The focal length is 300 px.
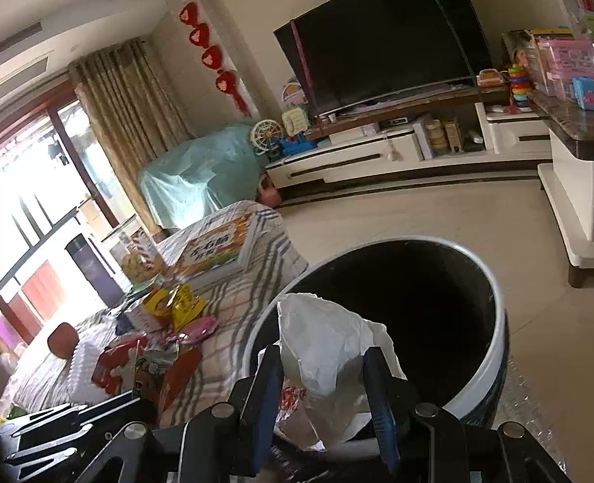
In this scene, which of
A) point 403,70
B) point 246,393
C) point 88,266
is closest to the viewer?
point 246,393

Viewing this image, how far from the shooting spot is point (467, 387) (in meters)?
0.121

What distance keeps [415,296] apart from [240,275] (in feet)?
0.804

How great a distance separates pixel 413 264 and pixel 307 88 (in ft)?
5.988

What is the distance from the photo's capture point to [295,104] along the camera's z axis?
210.3cm

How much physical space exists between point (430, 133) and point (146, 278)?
1.515 metres

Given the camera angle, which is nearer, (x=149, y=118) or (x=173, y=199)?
(x=173, y=199)

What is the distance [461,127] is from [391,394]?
5.740 feet

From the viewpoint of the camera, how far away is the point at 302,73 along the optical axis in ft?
5.719

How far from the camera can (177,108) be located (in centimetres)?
275.2

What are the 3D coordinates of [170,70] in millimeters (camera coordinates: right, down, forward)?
(-1341, -1819, 2568)

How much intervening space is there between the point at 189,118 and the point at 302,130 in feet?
5.002

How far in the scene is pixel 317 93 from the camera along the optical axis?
179.0 cm

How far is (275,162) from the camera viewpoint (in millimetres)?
2202

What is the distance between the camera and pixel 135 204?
245.3cm

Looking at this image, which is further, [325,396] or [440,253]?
[440,253]

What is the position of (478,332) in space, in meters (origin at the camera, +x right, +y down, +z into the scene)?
(0.152, 0.073, 0.210)

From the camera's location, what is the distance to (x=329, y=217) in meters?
1.750

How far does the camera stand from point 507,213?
1.023 m

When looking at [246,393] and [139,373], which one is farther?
[139,373]

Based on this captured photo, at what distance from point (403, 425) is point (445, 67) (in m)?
1.726

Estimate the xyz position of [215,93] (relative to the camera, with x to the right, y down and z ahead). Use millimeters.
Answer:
(-770, -1385, 2468)

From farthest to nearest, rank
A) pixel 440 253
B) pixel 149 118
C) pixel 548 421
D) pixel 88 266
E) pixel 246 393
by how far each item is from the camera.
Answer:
1. pixel 149 118
2. pixel 88 266
3. pixel 548 421
4. pixel 440 253
5. pixel 246 393
